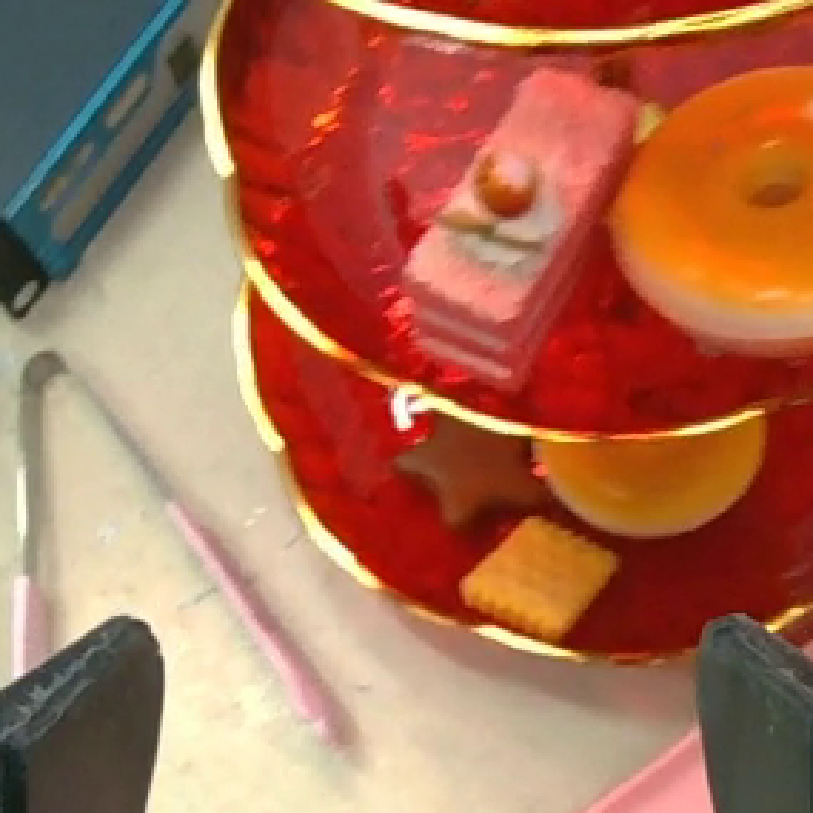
Q1. If you reflected this image in a mirror held along its side edge, would the reflection show the yellow doughnut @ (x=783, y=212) to the right or left of the brown star-shaped biscuit @ (x=472, y=466)?
A1. Left.

Q2. For a viewer looking at a mirror reflection of this photo, which item sits on the left-hand side, the yellow doughnut or the brown star-shaped biscuit @ (x=472, y=466)?
A2. The yellow doughnut.

Q3. Adding atmospheric haze in post, where far objects fade toward gray, which of the brown star-shaped biscuit @ (x=472, y=466) or the yellow doughnut would fade more toward gray?
A3. The brown star-shaped biscuit.

Q4. On a centred gripper, which side is a bumper pad against the rectangular yellow biscuit @ (x=537, y=580) least needed, left or right?
A4. Left.

Q5. If a grayscale depth render shows close things white and distant things black, which would be whiter, the yellow doughnut or the brown star-shaped biscuit @ (x=472, y=466)?
A5. The yellow doughnut.

